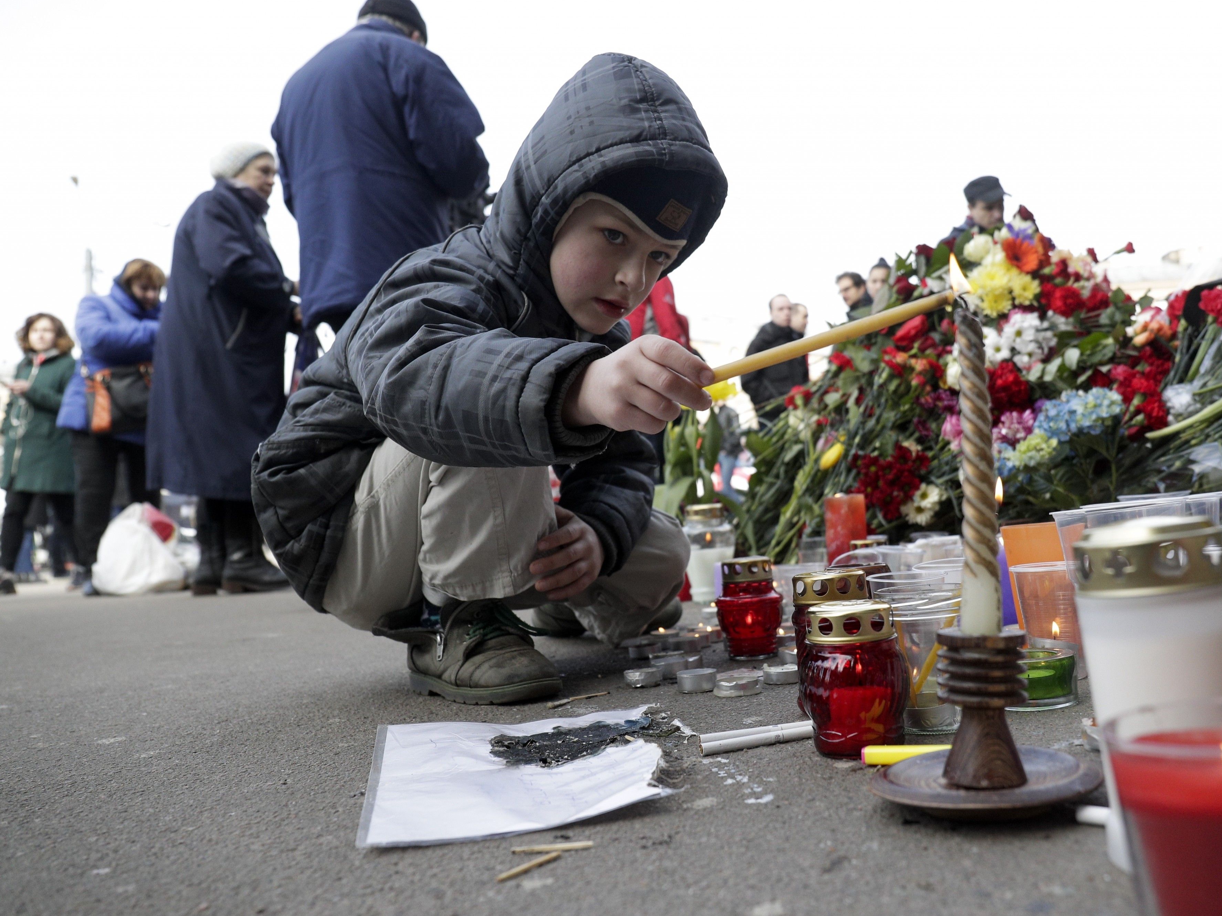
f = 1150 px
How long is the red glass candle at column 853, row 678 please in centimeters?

Estimated 9.9 cm.

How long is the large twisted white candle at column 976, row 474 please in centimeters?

Estimated 18.9 cm.

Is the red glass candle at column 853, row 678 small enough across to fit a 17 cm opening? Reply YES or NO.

YES

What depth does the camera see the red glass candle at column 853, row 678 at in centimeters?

73.4 cm from the camera.

